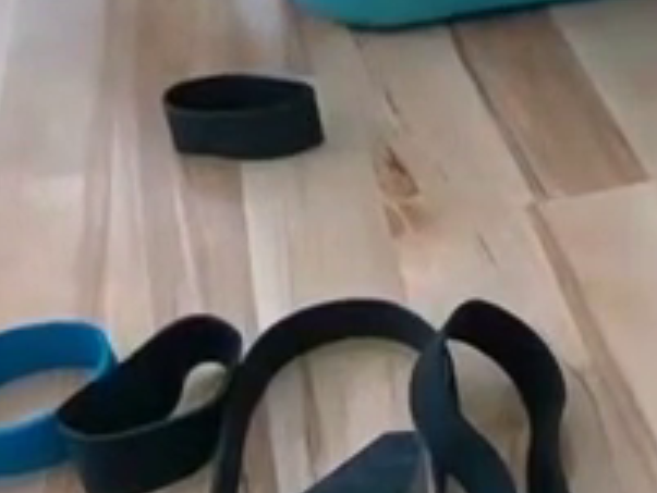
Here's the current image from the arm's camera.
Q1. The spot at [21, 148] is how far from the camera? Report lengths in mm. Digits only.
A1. 407

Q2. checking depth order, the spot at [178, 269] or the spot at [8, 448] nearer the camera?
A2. spot at [8, 448]

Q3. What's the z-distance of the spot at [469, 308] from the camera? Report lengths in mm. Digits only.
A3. 273

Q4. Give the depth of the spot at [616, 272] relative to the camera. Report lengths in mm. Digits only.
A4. 309

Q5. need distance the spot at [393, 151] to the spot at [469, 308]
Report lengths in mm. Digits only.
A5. 113

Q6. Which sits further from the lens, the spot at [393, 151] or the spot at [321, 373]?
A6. spot at [393, 151]

